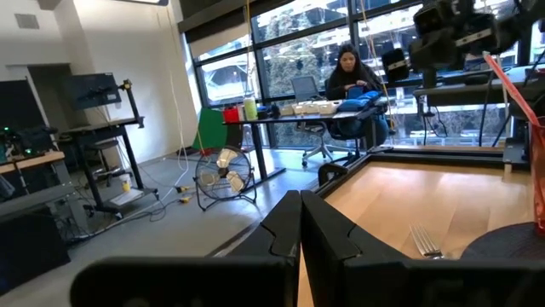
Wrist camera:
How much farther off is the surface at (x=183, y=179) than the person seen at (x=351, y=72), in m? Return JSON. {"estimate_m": 1.08}
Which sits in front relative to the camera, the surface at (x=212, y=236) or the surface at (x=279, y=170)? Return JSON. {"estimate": "surface at (x=212, y=236)"}
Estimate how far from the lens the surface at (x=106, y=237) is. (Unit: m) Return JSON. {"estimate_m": 2.42}
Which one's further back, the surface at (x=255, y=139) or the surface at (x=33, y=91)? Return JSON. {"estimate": "surface at (x=255, y=139)"}
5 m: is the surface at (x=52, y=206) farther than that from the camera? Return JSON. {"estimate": false}
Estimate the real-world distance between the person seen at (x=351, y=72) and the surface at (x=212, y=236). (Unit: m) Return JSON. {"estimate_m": 1.94}
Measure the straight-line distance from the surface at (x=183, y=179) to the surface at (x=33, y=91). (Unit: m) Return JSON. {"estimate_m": 1.88}
